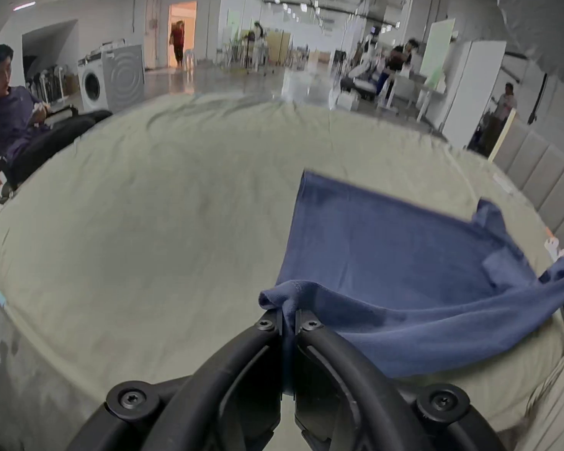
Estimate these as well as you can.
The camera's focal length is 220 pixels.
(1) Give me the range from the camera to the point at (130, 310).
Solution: Roughly 0.212 m
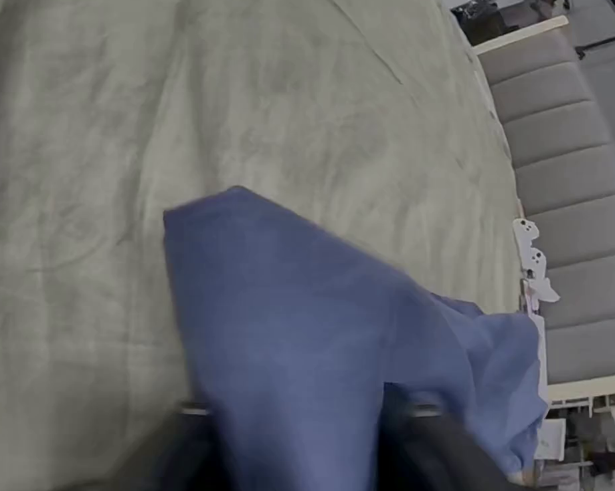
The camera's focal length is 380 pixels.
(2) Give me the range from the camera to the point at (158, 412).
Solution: Roughly 0.083 m
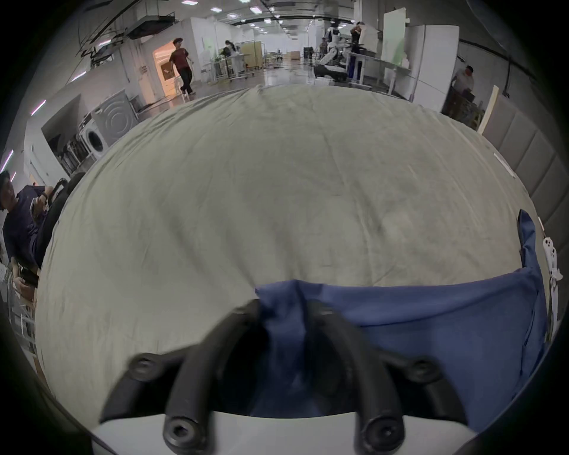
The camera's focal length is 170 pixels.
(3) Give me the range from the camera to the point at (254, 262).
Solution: Roughly 0.125 m
